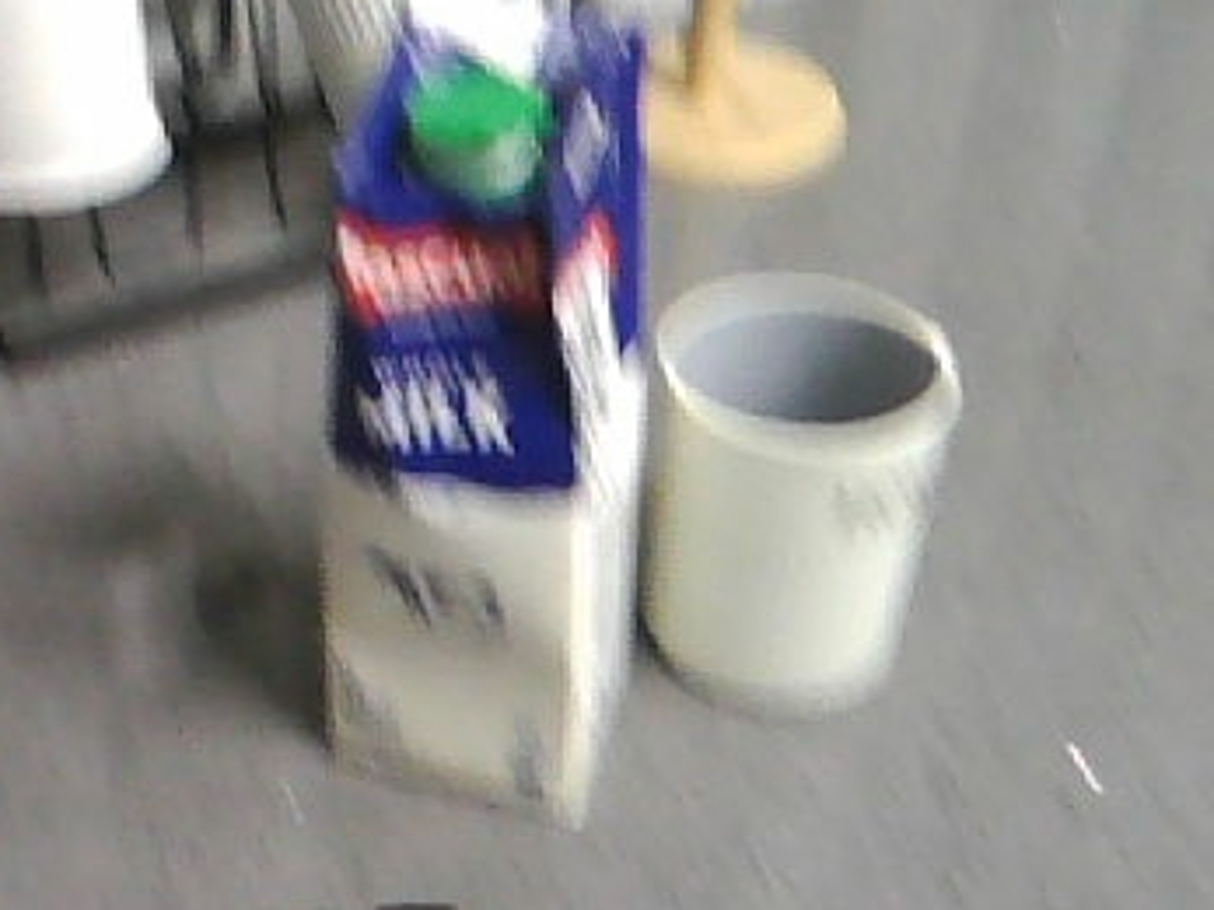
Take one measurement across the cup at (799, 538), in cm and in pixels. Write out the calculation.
Real size ≈ 13.1 cm
Edges: (791, 713), (812, 279)
Size in the image = √((812 − 791)² + (713 − 279)²) = 435 px
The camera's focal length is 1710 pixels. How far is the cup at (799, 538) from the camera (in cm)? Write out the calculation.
Distance from the camera = focal length × real size / size in the image = 1710 × 13.1 / 435 = 51.5 cm
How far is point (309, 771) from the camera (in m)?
0.50
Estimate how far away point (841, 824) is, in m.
0.48
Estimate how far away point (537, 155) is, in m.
0.39
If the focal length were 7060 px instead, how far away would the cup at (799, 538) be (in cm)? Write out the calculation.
Distance from the camera = focal length × real size / size in the image = 7060 × 13.1 / 435 = 212.6 cm
